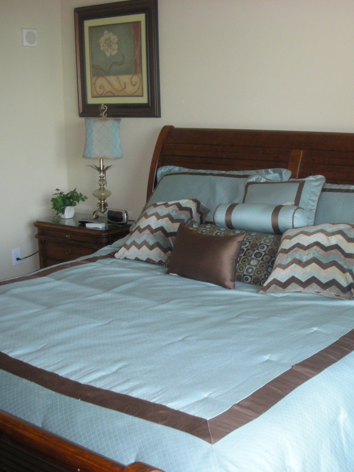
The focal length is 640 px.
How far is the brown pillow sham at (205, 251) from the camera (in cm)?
293.1
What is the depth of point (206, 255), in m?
2.87
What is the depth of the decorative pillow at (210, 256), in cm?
293.1
